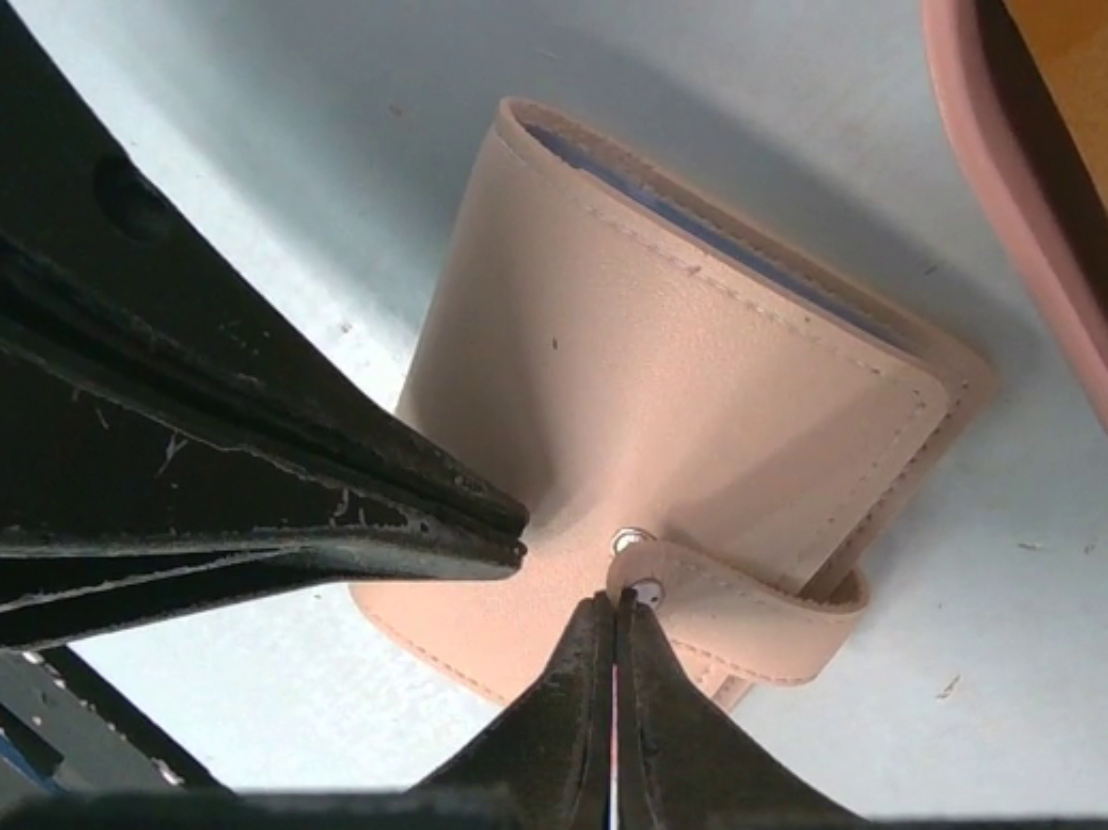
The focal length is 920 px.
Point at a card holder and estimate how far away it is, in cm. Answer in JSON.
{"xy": [714, 410], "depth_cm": 13.2}
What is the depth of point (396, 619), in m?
0.178
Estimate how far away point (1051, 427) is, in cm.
13.2
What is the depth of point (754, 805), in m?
0.073
